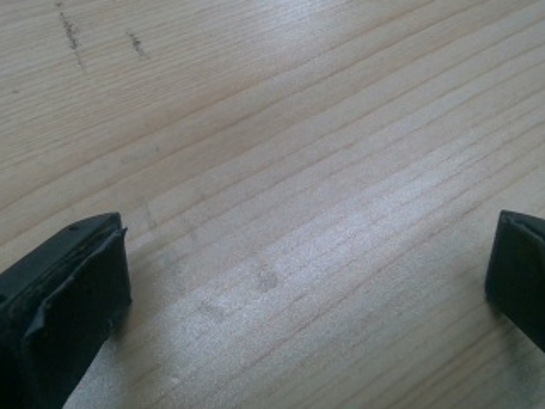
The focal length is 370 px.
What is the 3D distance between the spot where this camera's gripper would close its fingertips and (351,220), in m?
0.02

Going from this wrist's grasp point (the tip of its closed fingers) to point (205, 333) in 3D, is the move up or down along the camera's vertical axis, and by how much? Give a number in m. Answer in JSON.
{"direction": "down", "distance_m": 0.025}

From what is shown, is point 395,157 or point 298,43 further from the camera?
point 298,43

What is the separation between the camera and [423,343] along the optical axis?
0.303 ft

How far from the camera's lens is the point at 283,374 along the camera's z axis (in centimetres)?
8.9

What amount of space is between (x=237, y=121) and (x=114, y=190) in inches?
1.73

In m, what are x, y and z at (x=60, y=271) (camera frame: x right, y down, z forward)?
(-0.037, 0.012, 0.063)

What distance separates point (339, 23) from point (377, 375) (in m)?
0.12

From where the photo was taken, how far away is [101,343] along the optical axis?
0.07m

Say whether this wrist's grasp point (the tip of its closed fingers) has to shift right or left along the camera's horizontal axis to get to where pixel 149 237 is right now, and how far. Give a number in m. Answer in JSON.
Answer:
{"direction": "left", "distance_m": 0.043}

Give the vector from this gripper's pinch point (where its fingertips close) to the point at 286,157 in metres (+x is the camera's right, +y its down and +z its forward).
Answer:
(-0.004, -0.022, 0.002)

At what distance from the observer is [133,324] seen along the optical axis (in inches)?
3.69

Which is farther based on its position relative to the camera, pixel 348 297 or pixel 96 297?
pixel 348 297

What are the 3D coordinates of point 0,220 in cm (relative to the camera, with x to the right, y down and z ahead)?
(-7.9, 0.5, 10.6)

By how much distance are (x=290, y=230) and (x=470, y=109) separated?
0.248 ft

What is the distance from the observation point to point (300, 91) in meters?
0.13

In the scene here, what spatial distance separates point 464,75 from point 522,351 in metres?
0.09

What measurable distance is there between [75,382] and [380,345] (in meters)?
0.07

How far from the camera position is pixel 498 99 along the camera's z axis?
0.13 metres

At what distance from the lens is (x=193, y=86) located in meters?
0.13

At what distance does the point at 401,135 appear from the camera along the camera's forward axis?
0.12 m

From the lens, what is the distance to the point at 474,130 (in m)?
0.12

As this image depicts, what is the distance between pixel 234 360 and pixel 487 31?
5.81 inches

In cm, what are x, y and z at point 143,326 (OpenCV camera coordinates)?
(-3.3, 3.1, 9.4)

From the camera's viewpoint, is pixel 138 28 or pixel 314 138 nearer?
pixel 314 138

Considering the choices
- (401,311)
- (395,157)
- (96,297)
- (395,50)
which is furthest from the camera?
(395,50)

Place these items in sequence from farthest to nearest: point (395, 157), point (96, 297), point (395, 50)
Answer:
point (395, 50) → point (395, 157) → point (96, 297)
